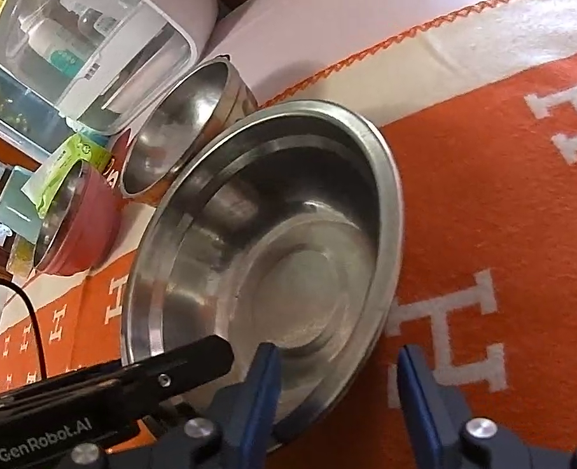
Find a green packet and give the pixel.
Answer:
(77, 158)

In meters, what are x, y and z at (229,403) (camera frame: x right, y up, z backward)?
(-0.015, -0.041, -0.088)

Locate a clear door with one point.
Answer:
[102, 4]

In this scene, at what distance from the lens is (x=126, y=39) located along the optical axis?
0.400 metres

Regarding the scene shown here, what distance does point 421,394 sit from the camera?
8.4 centimetres

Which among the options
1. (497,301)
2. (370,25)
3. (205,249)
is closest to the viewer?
(497,301)

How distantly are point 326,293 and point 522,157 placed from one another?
104 millimetres

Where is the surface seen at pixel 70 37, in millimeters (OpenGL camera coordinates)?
(-318, 278, -439)

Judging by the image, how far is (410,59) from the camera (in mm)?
209

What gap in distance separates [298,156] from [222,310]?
0.090 metres

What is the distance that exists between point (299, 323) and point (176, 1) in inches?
16.81

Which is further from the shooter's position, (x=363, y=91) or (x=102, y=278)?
(x=102, y=278)

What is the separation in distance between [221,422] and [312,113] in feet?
0.397

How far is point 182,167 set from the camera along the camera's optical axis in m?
0.206

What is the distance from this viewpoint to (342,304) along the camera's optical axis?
0.163 m

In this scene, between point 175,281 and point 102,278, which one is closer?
point 175,281

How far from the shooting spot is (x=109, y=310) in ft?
1.024

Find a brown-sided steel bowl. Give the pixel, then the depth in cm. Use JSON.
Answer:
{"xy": [185, 126], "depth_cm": 26.9}

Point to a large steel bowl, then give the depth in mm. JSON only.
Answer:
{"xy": [273, 247], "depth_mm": 202}

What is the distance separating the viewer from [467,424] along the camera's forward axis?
0.069 metres

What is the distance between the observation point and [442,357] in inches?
4.97
